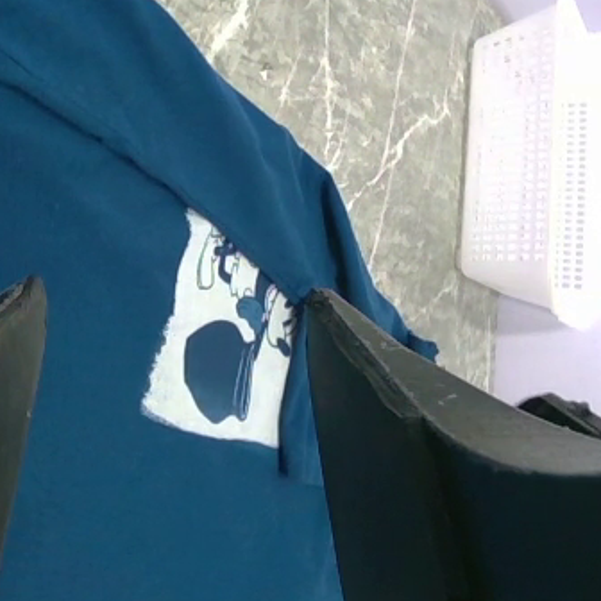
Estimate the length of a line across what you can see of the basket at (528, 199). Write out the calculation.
Real size ~ 30.7 cm
Edges: (527, 18), (527, 301)
Size in the image = 301 - 18 = 283 px
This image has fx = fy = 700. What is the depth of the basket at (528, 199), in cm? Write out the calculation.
Depth = focal length * real size / size in the image = 700 * 30.7 / 283 = 75.9 cm
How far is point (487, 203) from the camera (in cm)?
75.4
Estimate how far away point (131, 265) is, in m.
0.349
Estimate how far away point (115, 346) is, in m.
0.340
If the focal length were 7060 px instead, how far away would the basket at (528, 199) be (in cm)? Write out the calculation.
Depth = focal length * real size / size in the image = 7060 * 30.7 / 283 = 765.9 cm
